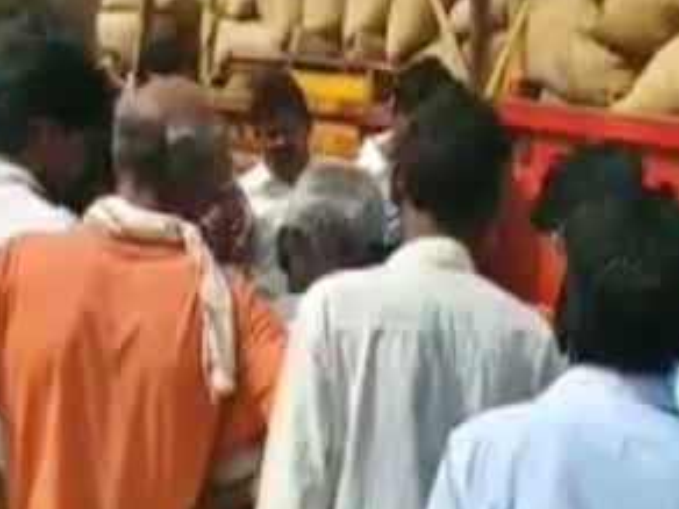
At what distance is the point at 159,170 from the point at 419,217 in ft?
1.25

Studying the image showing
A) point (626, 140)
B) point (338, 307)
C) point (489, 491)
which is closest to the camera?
point (489, 491)

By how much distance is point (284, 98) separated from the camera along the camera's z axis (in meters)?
6.25

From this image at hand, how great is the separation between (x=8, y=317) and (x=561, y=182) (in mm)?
1065

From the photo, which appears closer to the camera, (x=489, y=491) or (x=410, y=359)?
(x=489, y=491)

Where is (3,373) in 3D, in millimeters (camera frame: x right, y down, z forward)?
(-447, 158, 3714)

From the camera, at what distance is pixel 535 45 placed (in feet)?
23.5

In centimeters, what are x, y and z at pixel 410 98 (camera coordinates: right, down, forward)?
(15, -33, 601)

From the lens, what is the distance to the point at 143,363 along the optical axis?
3652 mm

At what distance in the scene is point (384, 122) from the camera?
8005mm

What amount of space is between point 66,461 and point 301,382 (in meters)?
0.37

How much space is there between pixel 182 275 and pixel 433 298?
36cm

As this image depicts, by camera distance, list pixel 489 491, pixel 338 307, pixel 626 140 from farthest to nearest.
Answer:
1. pixel 626 140
2. pixel 338 307
3. pixel 489 491

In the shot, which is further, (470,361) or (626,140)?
(626,140)

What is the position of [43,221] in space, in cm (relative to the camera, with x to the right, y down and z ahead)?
(-43, -5, 407)

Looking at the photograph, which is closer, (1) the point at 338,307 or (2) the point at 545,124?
(1) the point at 338,307

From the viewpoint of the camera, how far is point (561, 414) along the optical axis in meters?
2.93

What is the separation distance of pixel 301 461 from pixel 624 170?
772 mm

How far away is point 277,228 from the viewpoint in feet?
15.6

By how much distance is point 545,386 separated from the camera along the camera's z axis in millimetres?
3601

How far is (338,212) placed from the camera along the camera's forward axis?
4365 millimetres

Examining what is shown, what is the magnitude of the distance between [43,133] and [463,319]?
3.01 ft

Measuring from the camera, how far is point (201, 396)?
368 centimetres
